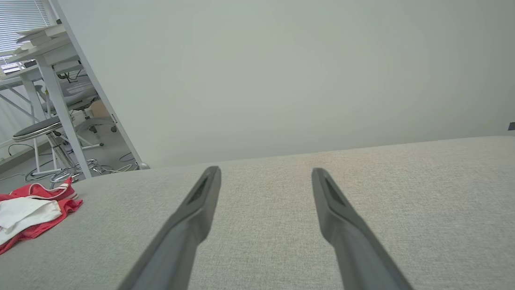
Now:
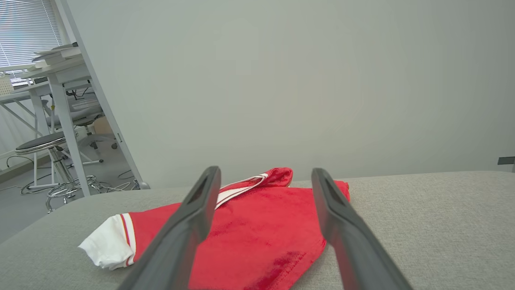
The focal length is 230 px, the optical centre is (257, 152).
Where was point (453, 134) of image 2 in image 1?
[462, 98]
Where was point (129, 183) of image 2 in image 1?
[131, 165]
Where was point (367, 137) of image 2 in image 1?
[371, 106]
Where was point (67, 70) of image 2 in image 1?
[55, 50]
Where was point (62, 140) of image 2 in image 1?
[58, 125]
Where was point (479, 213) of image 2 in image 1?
[492, 179]
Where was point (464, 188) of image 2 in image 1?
[475, 154]
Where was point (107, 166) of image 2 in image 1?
[108, 150]
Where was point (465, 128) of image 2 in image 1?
[476, 92]
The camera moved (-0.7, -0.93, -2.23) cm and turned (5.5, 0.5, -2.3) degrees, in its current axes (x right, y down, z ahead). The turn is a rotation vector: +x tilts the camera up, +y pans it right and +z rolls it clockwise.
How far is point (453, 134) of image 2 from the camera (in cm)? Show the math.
Match in image 1: (462, 98)
Lens distortion: too large to triangulate
Depth by eye ≈ 54.5 cm
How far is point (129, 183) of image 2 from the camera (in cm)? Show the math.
Match in image 1: (131, 165)
Lens distortion: small
With the camera's turn undone = (131, 165) rotated by (-5.5, -0.5, 2.3) degrees = (126, 182)
Disparity in x = 126 - 129 = -3 px, too small to triangulate
Depth by eye ≈ 162.5 cm
